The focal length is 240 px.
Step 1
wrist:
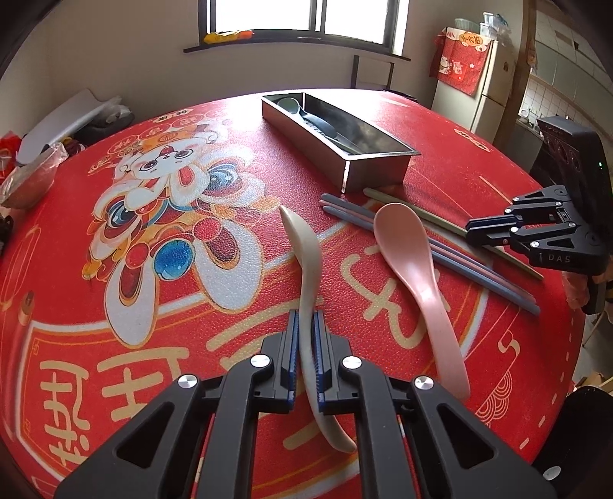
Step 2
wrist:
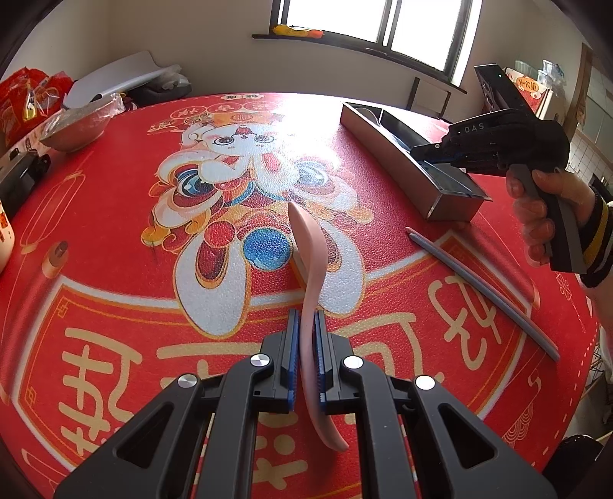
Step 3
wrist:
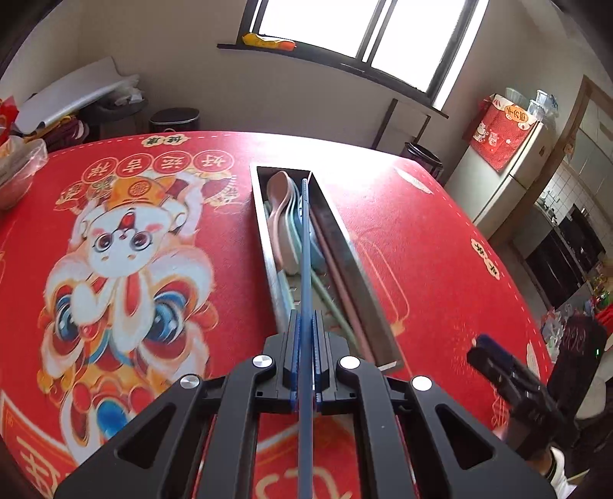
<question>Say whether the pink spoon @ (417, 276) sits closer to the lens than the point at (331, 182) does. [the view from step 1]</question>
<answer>yes</answer>
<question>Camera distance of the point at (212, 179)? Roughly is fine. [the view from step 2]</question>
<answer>Its depth is about 212mm.</answer>
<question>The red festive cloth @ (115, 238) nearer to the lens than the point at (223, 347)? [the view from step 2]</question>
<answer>no</answer>
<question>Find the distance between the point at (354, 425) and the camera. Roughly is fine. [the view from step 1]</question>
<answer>The camera is 95mm from the point at (354, 425).</answer>
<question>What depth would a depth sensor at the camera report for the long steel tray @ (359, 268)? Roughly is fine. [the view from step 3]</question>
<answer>Depth: 228mm.</answer>
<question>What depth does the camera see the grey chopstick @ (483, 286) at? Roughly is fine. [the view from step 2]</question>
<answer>163mm or so.</answer>
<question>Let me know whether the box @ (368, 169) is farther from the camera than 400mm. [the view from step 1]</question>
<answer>no</answer>
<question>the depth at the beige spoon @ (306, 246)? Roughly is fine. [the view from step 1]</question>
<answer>About 130mm.</answer>
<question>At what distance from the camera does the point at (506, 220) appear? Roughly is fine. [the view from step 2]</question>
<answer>It's roughly 261mm from the lens.</answer>
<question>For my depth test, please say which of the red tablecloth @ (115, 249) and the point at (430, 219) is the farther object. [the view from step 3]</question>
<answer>The point at (430, 219) lies farther out.</answer>
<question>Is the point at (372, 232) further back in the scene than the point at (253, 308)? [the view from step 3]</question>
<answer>yes</answer>
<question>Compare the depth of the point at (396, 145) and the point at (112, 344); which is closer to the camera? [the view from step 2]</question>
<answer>Going with the point at (112, 344).</answer>
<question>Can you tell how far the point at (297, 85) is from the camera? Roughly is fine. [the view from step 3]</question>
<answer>971mm or so.</answer>
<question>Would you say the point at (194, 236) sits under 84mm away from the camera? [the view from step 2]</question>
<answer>no</answer>
